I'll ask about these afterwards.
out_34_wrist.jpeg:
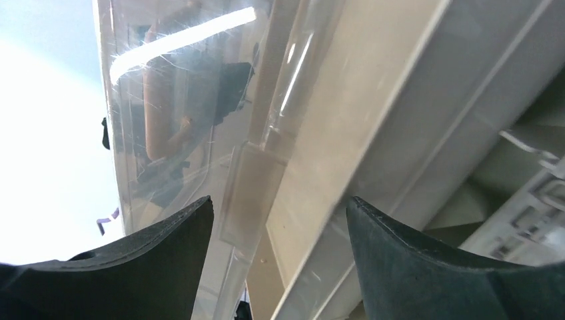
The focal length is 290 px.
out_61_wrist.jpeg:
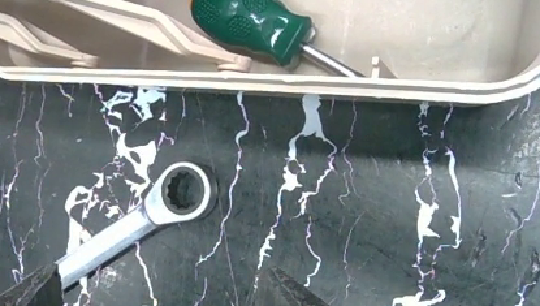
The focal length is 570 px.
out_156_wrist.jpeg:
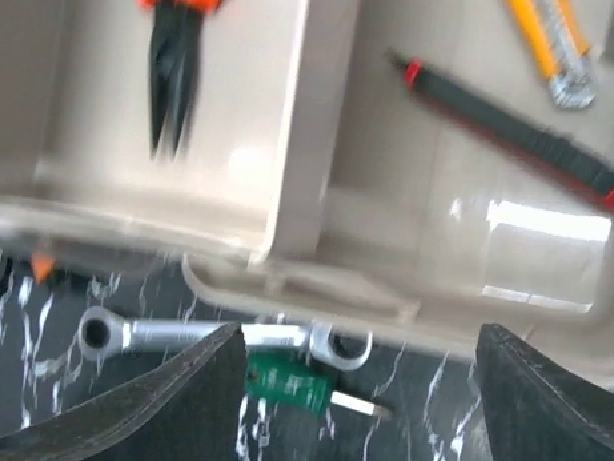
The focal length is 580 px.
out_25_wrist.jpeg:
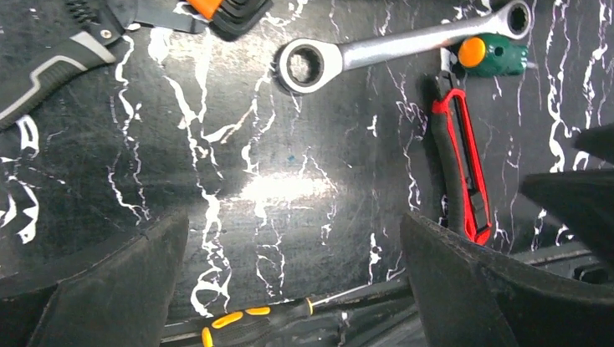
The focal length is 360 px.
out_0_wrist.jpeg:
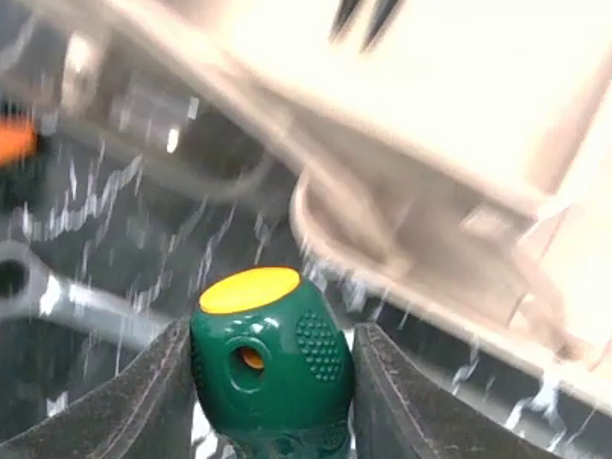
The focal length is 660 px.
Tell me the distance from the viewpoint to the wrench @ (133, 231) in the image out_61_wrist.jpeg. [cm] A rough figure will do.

Close to 31 cm.

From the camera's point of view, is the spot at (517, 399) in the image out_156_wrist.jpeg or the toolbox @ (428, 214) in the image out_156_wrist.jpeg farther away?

The toolbox @ (428, 214) in the image out_156_wrist.jpeg sits farther back.

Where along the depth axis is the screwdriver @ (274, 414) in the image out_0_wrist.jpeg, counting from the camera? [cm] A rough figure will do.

13 cm or so.

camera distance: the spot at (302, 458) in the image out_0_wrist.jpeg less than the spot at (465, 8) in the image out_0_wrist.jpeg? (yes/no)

yes

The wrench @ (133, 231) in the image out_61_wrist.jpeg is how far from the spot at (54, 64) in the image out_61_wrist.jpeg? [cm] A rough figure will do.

Roughly 11 cm.

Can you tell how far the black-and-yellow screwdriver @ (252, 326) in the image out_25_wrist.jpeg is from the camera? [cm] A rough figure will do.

I'd say 25 cm.

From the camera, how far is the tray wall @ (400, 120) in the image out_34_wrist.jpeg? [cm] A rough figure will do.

The camera is 12 cm from the tray wall @ (400, 120) in the image out_34_wrist.jpeg.

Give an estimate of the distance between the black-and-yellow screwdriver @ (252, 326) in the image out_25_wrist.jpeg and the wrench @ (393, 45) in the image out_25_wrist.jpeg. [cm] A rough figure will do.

Best guess: 23 cm.

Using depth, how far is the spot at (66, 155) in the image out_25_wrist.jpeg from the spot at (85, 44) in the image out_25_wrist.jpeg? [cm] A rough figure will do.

It's about 6 cm.

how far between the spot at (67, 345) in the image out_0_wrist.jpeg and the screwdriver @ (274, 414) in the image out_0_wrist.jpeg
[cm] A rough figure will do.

I get 25 cm.

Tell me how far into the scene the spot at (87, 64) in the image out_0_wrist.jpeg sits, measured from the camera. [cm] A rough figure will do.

Approximately 22 cm.

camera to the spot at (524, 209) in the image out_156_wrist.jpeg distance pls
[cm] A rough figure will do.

About 32 cm.

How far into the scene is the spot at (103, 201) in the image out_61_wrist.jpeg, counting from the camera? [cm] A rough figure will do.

That's 33 cm.

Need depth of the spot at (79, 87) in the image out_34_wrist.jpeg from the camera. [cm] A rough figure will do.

Maybe 67 cm.

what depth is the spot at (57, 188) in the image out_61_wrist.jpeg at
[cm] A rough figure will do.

Roughly 34 cm from the viewpoint.

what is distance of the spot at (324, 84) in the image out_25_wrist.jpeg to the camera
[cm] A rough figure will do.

About 26 cm from the camera.

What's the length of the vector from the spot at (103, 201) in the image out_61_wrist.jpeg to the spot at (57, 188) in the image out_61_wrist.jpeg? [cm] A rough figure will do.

4 cm or so.

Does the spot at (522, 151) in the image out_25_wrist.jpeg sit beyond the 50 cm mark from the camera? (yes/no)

no

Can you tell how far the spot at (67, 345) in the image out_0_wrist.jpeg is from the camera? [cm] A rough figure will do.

It's roughly 35 cm from the lens.

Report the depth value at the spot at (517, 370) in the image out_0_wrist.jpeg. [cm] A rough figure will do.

That's 31 cm.

